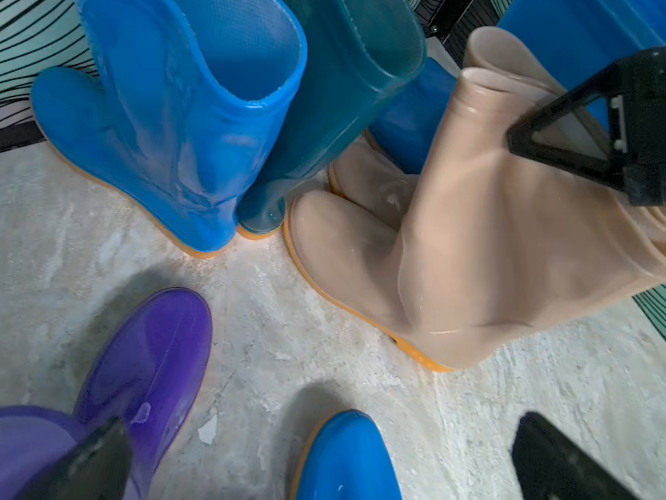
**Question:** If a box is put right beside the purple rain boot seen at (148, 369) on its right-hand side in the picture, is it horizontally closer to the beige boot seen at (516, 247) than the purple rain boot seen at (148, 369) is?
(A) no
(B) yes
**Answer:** (B) yes

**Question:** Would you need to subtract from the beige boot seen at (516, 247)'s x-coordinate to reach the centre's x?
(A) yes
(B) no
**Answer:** (A) yes

